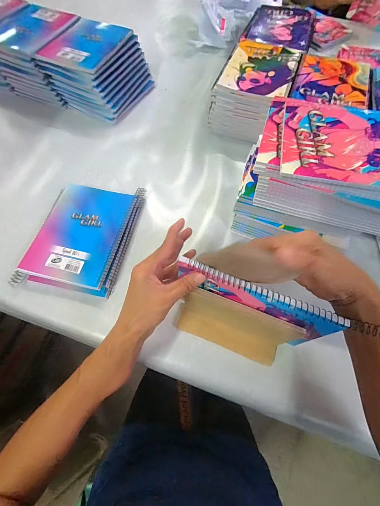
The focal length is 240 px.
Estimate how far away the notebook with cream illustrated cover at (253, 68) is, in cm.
53.6
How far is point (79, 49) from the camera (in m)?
0.574
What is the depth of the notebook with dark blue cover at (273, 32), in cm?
61.7
